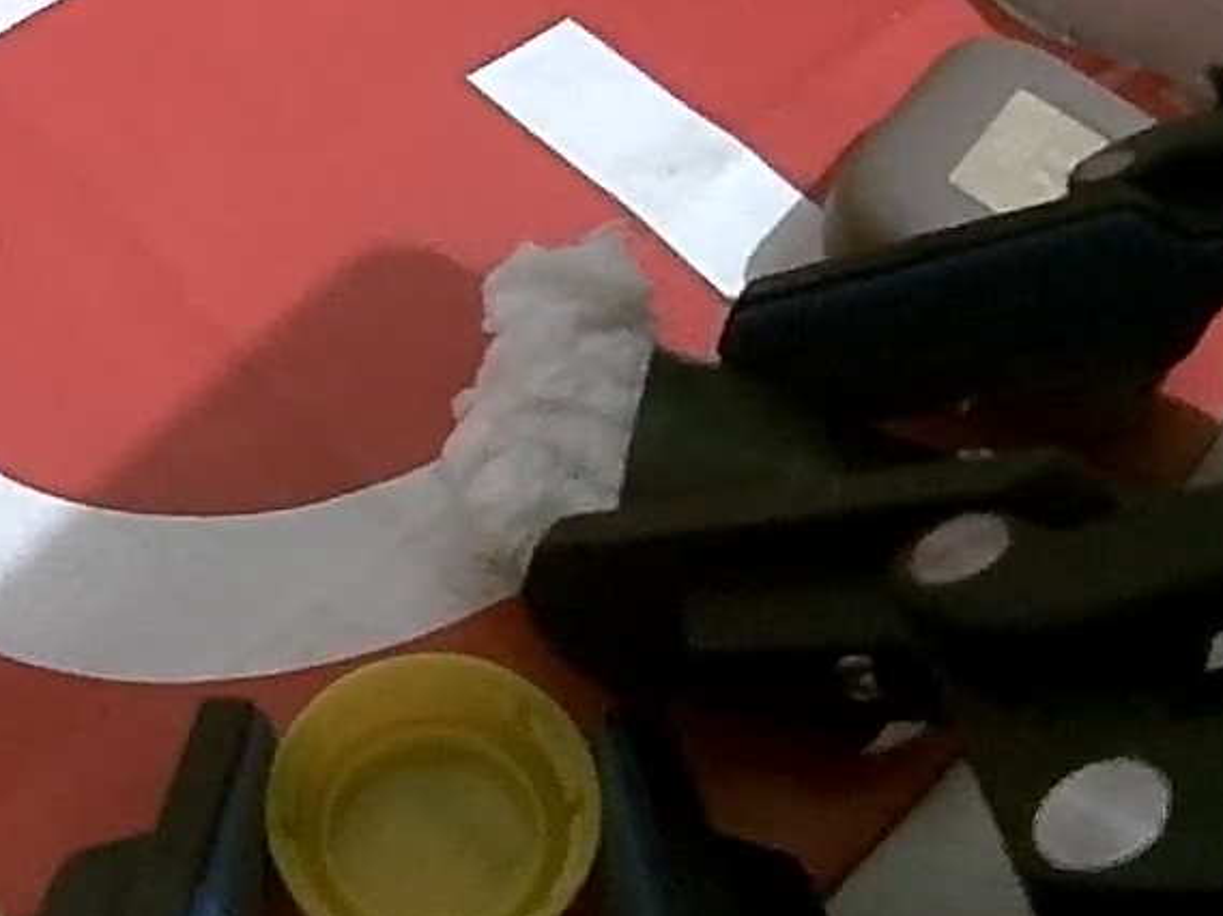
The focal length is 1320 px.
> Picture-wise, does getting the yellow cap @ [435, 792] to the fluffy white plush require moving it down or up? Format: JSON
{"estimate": "up"}
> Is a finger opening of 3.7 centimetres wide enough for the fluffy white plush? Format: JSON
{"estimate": true}
